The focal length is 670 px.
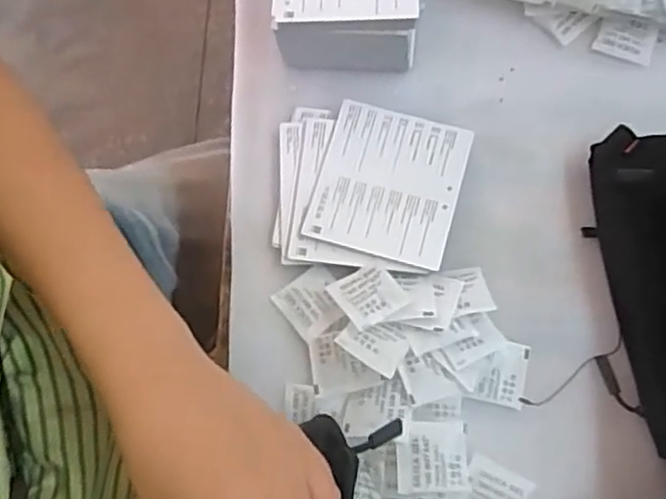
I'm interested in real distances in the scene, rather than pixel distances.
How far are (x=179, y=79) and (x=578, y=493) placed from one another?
130.2 cm

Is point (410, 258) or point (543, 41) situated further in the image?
point (543, 41)

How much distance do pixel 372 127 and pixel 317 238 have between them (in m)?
0.085

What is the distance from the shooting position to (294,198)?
43.6 cm

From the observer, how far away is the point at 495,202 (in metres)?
0.447

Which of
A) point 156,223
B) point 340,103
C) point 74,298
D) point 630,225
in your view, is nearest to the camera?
point 74,298

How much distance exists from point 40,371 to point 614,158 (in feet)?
1.190

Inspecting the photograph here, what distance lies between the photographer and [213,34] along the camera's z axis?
4.750 ft

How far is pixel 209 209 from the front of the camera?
52.5cm

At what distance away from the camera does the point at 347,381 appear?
399mm

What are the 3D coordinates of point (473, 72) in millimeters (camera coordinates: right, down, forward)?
(100, -125, 472)

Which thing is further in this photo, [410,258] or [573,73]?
[573,73]

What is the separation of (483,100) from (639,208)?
0.425 feet

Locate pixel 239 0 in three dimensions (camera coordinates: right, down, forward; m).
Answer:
(-0.071, -0.190, 0.509)

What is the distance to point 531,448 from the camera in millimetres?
396

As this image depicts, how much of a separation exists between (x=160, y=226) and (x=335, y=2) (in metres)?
0.210

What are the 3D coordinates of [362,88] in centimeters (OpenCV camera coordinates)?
(2.1, -11.3, 46.6)

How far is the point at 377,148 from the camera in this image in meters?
0.439

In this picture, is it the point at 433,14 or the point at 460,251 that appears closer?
the point at 460,251

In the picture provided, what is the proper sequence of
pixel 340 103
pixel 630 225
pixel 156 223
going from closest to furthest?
pixel 630 225
pixel 340 103
pixel 156 223

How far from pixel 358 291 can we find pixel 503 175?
0.134 m

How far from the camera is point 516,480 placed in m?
0.389

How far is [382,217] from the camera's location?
1.400 feet
